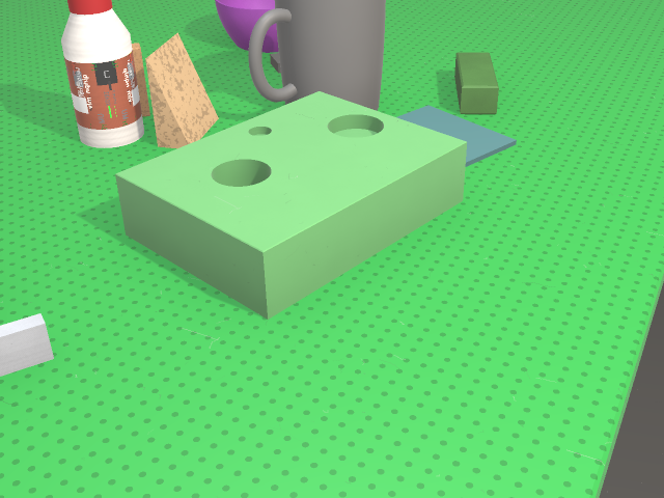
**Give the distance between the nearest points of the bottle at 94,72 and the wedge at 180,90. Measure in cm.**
2

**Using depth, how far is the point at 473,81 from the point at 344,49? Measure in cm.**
11

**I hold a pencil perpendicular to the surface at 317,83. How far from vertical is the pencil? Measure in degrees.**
87

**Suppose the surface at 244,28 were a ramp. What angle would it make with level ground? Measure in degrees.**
73

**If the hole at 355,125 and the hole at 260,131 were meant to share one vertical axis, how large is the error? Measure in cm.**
6

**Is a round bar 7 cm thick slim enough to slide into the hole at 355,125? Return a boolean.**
False

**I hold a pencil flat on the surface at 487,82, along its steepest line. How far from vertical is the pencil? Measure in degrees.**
88

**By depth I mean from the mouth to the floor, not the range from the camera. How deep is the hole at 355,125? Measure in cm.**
1

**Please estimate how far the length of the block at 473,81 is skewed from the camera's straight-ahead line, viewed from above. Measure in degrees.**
5

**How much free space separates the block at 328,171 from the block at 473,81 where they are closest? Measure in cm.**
11

